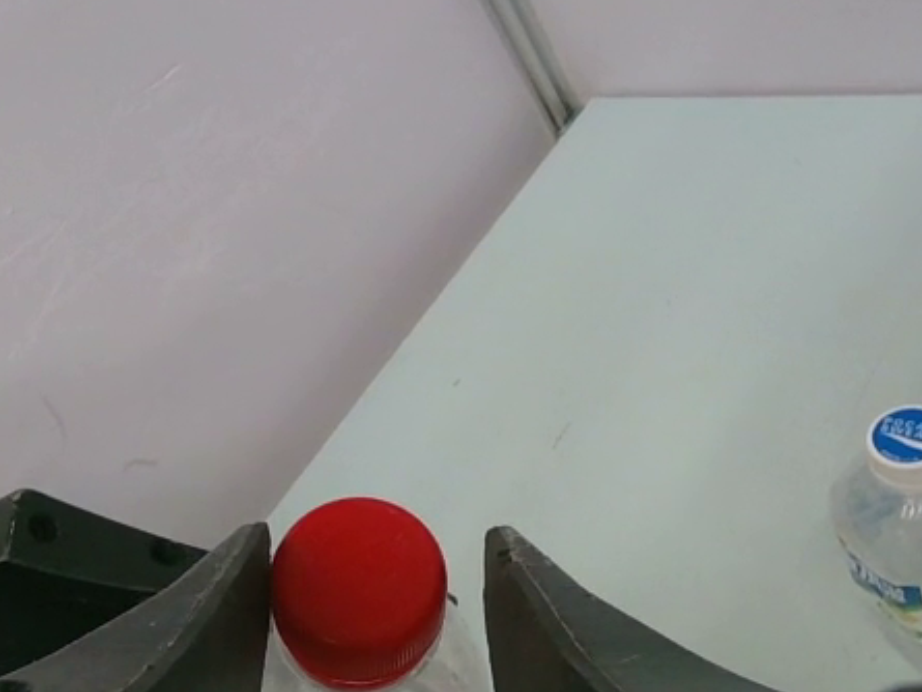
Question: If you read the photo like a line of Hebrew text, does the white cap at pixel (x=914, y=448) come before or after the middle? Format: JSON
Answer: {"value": "before"}

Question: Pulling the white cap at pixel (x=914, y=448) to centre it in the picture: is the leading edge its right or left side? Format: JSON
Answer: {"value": "left"}

